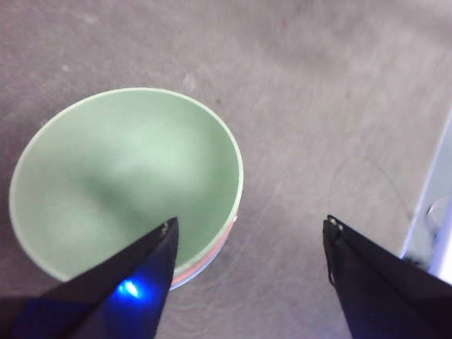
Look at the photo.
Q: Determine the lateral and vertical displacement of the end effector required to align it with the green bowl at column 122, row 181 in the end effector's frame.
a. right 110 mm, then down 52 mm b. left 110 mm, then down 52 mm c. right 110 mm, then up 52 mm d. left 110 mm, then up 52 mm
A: b
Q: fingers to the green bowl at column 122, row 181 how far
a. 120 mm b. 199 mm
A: b
